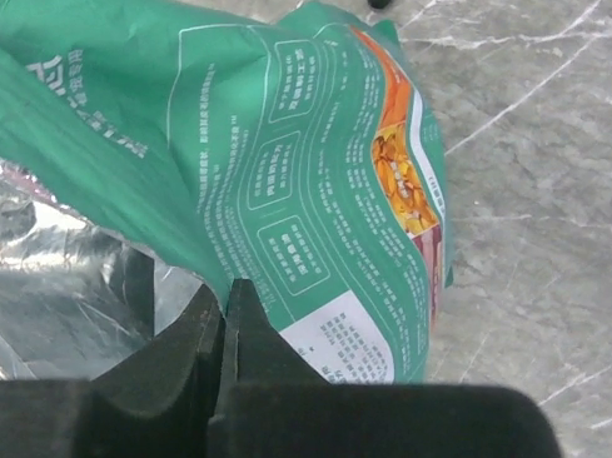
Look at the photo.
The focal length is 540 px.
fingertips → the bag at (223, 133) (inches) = 2.5
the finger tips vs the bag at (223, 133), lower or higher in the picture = lower
